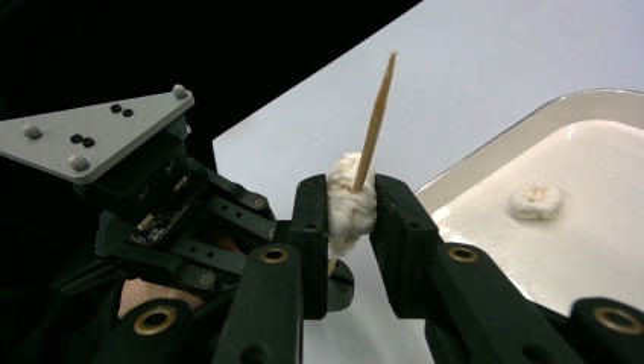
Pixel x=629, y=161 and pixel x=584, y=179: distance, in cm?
Roughly 2.2 cm in a straight line.
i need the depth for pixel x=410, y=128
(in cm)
That's 28.7 cm.
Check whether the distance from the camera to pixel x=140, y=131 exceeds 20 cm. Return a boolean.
false
